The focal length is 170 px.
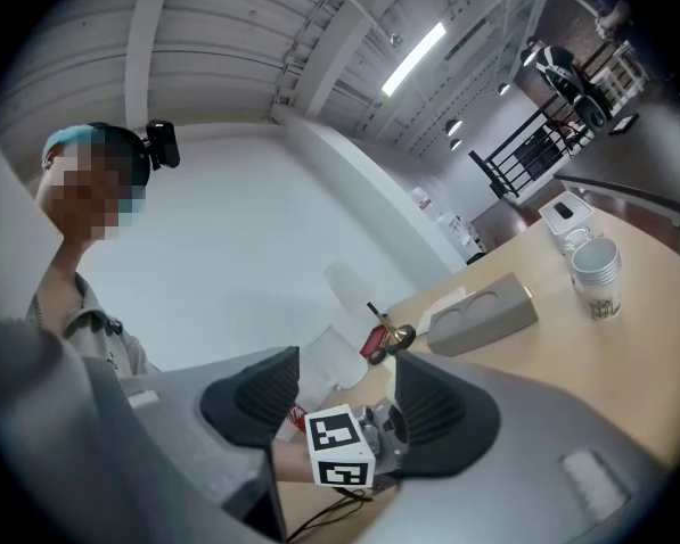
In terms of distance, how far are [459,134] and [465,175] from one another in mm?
1154

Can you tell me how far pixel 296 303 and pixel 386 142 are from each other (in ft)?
13.90

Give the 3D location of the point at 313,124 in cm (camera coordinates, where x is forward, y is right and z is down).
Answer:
(132.3, -25.9, -141.4)

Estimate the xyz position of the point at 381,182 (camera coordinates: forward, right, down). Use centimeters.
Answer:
(129.9, 34.0, -74.4)

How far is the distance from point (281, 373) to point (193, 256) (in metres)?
0.78

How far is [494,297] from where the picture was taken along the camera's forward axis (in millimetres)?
286

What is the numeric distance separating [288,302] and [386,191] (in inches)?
43.59

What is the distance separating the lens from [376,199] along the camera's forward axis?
4.076 ft

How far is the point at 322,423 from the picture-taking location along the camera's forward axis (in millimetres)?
170

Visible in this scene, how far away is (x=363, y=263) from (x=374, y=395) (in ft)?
2.55

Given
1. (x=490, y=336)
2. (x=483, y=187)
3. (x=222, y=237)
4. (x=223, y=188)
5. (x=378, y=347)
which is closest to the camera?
(x=490, y=336)

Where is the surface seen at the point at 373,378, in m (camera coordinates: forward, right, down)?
(0.507, 0.107, 0.350)

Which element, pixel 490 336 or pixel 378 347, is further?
pixel 378 347

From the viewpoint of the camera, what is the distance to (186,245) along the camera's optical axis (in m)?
0.59

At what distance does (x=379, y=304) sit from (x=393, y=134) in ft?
13.56

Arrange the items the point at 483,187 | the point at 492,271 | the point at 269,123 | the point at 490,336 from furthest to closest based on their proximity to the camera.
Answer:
the point at 483,187 → the point at 269,123 → the point at 492,271 → the point at 490,336

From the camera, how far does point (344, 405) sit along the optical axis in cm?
20.0

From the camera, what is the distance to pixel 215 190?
0.77 metres

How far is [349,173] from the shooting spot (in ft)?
4.12

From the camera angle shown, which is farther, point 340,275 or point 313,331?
point 313,331

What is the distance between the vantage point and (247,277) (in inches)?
26.75

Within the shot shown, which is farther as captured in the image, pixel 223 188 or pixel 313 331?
pixel 223 188

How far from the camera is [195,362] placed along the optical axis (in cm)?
44.4
